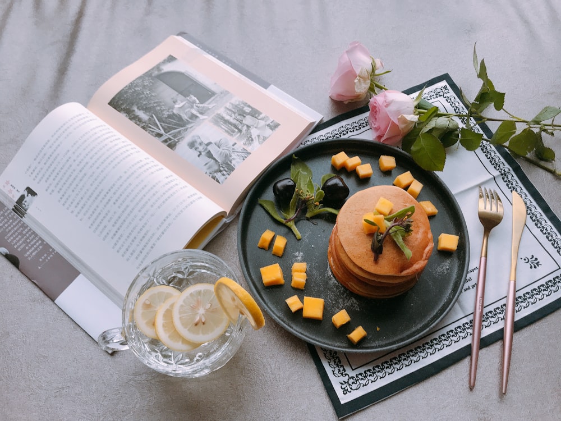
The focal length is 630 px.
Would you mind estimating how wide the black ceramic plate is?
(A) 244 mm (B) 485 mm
(A)
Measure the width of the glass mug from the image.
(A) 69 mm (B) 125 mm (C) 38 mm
(B)
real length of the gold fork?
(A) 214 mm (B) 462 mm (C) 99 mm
(A)
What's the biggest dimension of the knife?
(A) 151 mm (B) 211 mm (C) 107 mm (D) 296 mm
(B)
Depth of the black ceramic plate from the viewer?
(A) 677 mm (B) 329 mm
(A)
